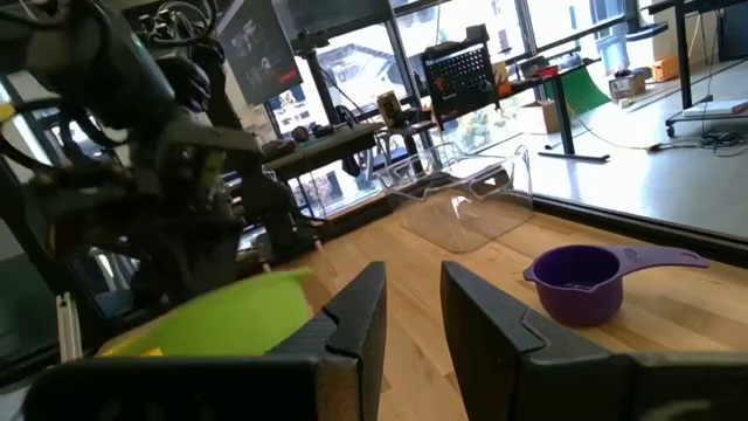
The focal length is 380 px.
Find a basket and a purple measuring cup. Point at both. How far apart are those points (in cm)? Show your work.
Basket: at (458, 193), depth ≈ 77.0 cm
Purple measuring cup: at (577, 273), depth ≈ 36.5 cm
Gap in the image plane ≈ 10.2 cm
Depth gap = 77.0 - 36.5 = 40.5 cm
Distance = √(gap in the image plane² + depth gap²) = √(10.2² + 40.5²) = 41.8 cm
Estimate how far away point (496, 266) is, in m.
0.480
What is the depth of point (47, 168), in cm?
22.1
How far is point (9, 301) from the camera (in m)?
1.774
